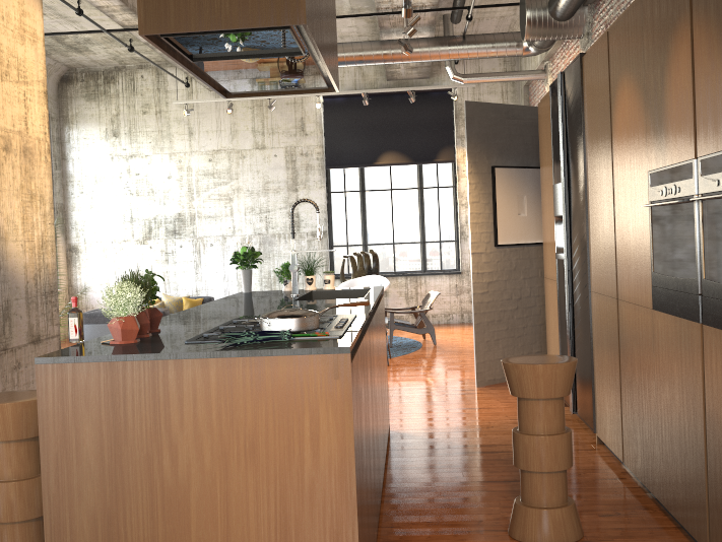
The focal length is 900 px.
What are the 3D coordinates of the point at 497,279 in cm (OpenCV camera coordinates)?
(151, 10, 1007)

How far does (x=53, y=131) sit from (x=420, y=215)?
7253 mm

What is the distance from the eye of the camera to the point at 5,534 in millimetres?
4326

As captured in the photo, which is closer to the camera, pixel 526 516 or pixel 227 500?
pixel 227 500

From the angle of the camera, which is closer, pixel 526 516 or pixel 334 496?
pixel 334 496

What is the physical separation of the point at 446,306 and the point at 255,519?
1386 cm

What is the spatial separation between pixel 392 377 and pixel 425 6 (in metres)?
4.82

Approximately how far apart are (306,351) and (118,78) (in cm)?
1519

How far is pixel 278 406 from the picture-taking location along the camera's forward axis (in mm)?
3467

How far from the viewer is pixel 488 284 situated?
9993 mm

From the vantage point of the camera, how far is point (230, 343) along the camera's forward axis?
360cm

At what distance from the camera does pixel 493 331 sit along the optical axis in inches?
395

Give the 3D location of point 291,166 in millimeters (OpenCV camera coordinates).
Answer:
(-1328, -2000, 17256)

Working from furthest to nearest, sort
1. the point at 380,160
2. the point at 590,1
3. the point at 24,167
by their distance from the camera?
the point at 380,160 → the point at 590,1 → the point at 24,167

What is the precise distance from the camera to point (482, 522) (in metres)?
5.24

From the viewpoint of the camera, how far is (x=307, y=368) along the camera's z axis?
11.3 ft

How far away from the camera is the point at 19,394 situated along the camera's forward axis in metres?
4.49

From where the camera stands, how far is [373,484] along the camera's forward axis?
15.4 ft

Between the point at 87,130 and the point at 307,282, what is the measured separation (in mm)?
11307

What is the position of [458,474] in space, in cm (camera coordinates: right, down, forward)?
(68, 142, 631)

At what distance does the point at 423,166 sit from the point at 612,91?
444 inches

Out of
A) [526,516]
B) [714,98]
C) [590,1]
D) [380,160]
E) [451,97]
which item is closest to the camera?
[714,98]

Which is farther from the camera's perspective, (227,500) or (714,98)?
(714,98)
